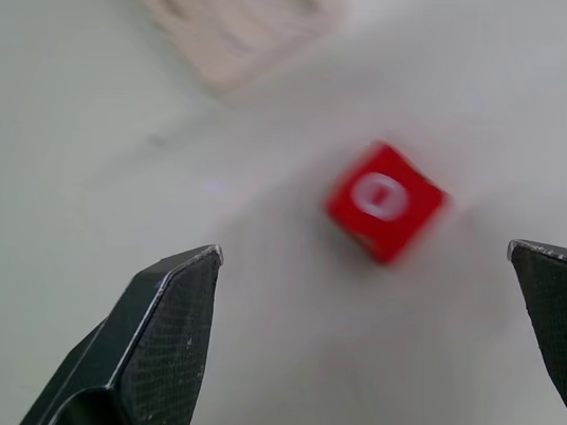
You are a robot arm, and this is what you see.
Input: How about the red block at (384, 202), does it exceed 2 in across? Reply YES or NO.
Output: NO
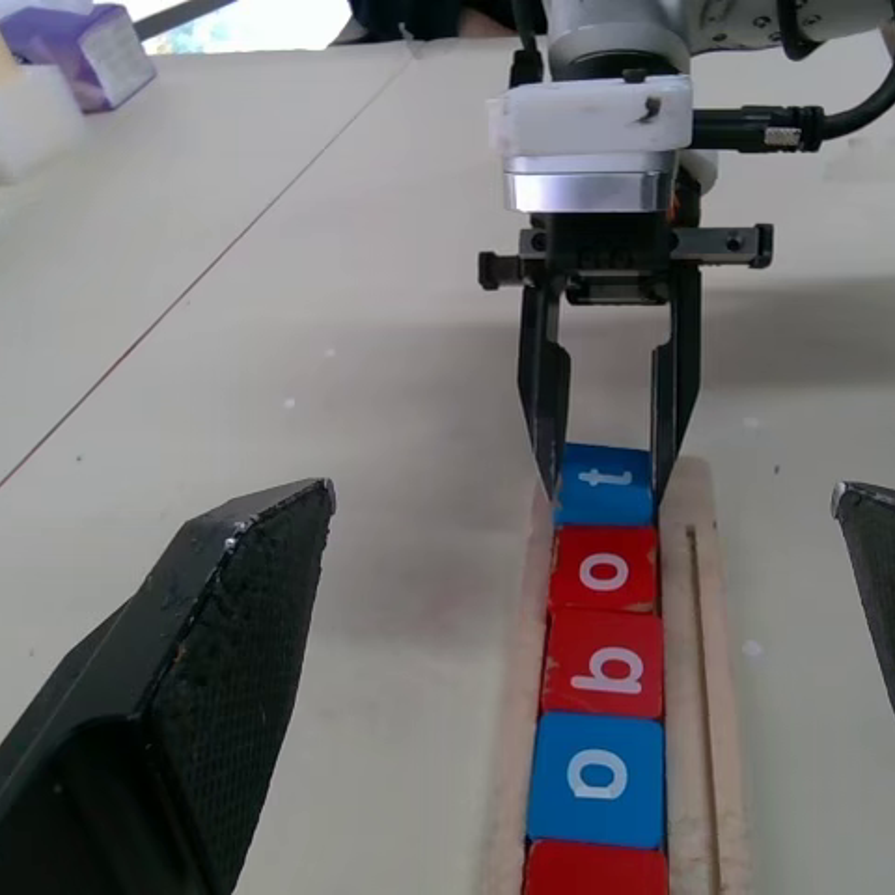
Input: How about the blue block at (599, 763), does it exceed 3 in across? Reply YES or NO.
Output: NO
